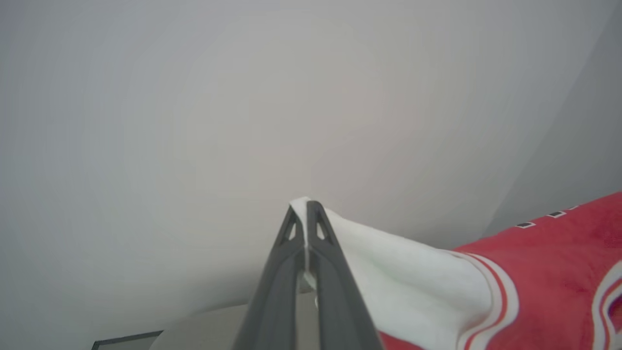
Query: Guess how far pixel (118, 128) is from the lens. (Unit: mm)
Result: 344 millimeters
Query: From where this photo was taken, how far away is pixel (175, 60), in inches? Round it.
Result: 12 inches
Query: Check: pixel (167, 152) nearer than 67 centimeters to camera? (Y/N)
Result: Y
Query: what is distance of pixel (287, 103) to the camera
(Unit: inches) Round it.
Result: 15 inches
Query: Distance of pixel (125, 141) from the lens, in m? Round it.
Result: 0.36 meters
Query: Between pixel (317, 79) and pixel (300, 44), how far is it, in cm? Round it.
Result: 5 centimeters
